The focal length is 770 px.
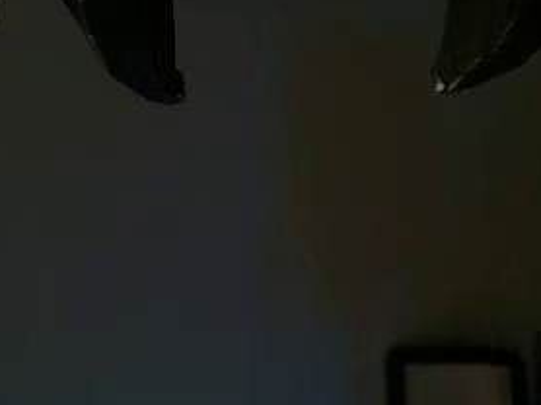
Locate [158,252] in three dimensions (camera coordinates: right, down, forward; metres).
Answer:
(-0.044, 0.019, 0.306)

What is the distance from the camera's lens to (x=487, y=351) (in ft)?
1.153

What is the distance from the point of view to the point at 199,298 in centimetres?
30.7

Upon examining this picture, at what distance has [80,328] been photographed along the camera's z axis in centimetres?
28.7

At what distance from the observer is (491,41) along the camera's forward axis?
0.095 meters

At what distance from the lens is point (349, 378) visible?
1.053 ft

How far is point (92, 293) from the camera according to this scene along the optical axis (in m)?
0.292

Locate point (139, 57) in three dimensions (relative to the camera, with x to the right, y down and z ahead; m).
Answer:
(-0.016, -0.018, 0.094)

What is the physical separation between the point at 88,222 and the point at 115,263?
19 millimetres

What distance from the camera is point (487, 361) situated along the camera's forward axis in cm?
35.0

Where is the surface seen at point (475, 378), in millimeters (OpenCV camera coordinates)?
(89, 76, 343)

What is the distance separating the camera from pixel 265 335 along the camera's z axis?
1.026 ft

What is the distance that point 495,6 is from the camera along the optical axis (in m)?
0.093
